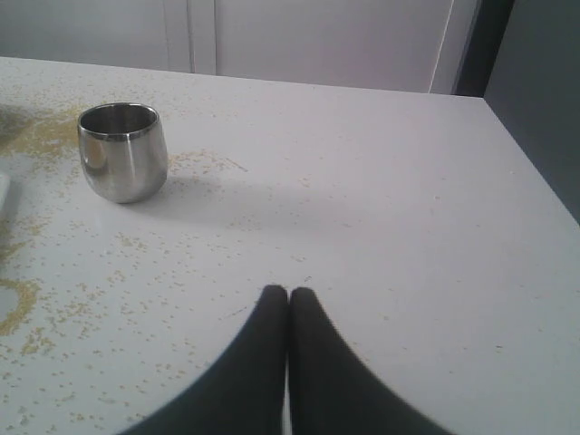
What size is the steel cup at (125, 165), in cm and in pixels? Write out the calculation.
Actual span: about 9.7 cm
Edges: (115, 102), (131, 203)
Span in the image = sqrt((131 - 115)^2 + (203 - 102)^2) = 102 px
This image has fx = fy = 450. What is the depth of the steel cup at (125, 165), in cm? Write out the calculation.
Depth = focal length * actual span / span in the image = 450 * 9.7 / 102 = 42.8 cm
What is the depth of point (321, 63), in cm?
96.4
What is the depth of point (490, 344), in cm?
31.9
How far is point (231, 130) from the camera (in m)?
0.573
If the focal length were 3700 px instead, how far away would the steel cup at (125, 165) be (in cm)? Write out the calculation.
Depth = focal length * actual span / span in the image = 3700 * 9.7 / 102 = 351.9 cm
